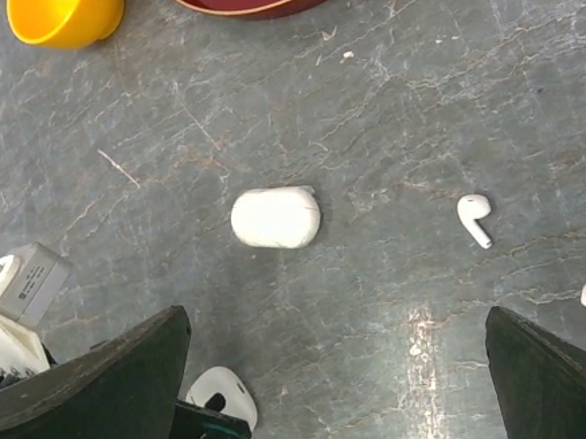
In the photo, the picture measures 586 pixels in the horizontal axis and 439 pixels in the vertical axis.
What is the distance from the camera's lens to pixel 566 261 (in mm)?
268

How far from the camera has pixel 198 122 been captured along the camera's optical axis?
1.420 ft

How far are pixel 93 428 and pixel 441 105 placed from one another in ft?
0.93

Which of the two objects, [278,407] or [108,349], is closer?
[108,349]

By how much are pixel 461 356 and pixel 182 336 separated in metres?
0.20

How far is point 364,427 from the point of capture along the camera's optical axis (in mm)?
316

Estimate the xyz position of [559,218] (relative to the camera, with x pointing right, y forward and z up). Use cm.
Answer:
(14.5, 27.4, 0.1)

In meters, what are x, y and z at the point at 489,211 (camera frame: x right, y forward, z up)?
(0.114, 0.295, 0.005)

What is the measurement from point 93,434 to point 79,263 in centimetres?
42.3

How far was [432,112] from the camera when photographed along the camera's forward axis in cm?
32.4

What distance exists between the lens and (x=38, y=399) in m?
0.09

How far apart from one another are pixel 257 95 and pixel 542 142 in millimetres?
210

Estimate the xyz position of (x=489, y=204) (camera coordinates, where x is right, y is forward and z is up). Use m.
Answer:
(0.114, 0.296, 0.009)

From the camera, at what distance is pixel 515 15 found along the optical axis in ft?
1.00

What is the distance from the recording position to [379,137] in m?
0.34

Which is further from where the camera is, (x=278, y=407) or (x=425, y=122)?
(x=278, y=407)

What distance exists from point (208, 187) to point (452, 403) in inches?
9.42

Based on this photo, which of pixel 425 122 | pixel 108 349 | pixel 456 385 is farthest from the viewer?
pixel 425 122

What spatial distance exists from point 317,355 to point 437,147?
0.15m

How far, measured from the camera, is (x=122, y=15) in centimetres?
50.6

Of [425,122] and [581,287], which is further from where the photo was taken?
[425,122]

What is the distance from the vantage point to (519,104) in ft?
0.97

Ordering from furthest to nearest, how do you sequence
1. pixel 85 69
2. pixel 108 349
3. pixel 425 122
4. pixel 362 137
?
pixel 85 69 > pixel 362 137 > pixel 425 122 > pixel 108 349
